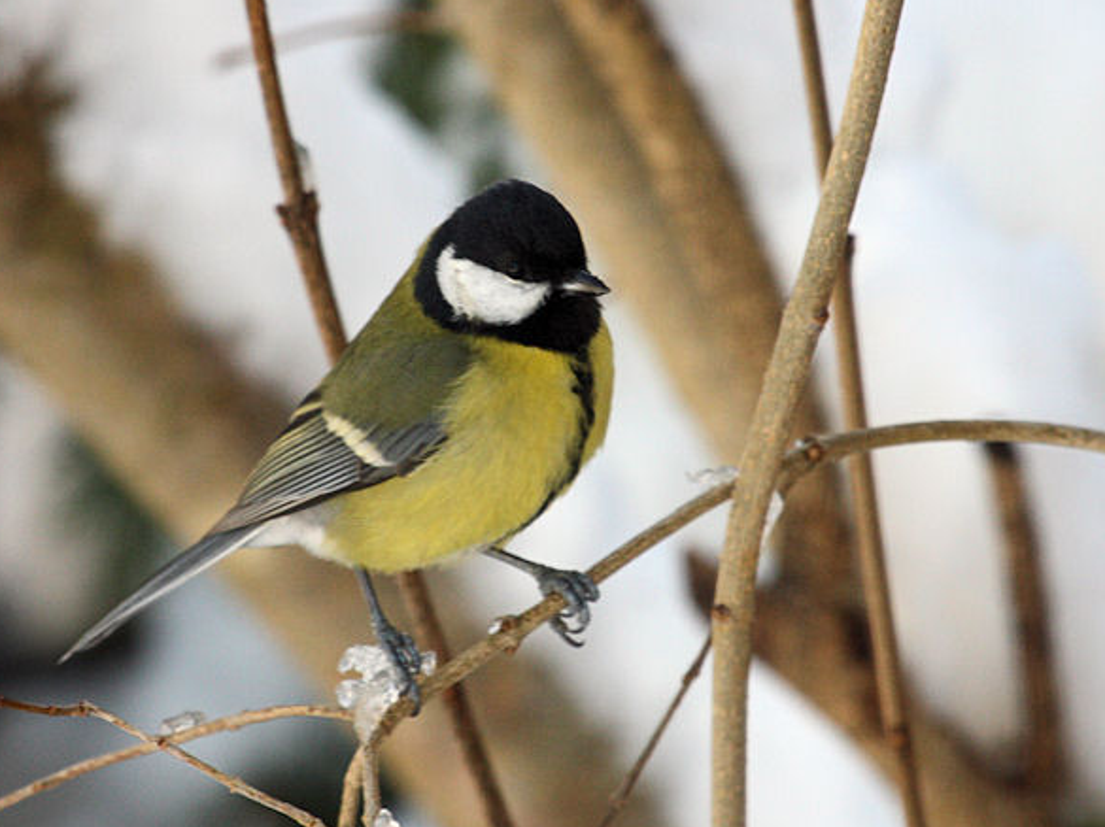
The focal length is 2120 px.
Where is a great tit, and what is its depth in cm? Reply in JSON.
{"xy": [439, 418], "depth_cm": 37.1}
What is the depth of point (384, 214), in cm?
48.1
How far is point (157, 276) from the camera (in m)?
0.446
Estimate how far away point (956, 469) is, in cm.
44.7
